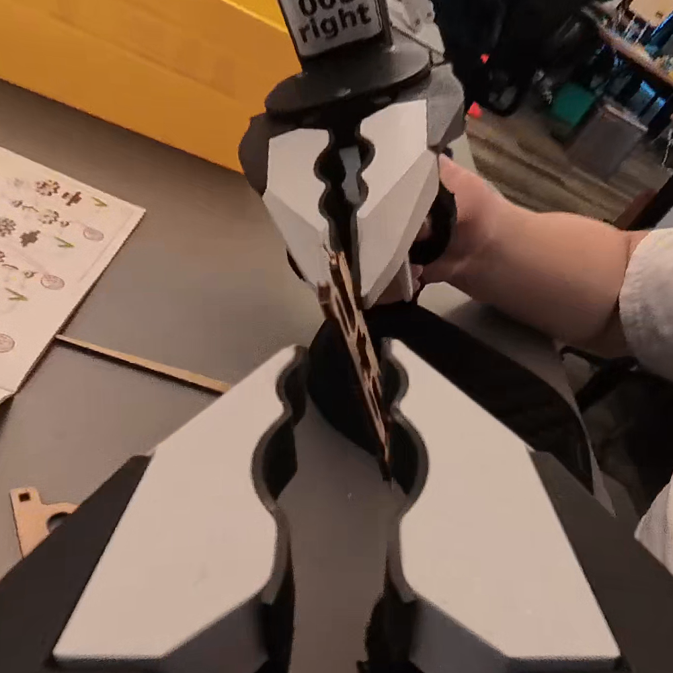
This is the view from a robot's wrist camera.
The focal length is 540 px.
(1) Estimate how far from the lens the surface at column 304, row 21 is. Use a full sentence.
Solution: The distance between the lens and the surface at column 304, row 21 is 25.3 cm.
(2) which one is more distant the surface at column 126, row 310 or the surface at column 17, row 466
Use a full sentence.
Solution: Between the surface at column 17, row 466 and the surface at column 126, row 310, the one that lies farther from the camera is the surface at column 126, row 310.
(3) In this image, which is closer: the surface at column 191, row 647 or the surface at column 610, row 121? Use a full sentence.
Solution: For the surface at column 191, row 647 versus the surface at column 610, row 121, closer to the camera is the surface at column 191, row 647.
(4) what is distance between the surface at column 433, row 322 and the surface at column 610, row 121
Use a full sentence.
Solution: In the real scene, the surface at column 433, row 322 and the surface at column 610, row 121 are separated by 424.1 cm, point to point.
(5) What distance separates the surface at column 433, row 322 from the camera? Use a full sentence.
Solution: The distance from the camera to the surface at column 433, row 322 is 34.8 cm.
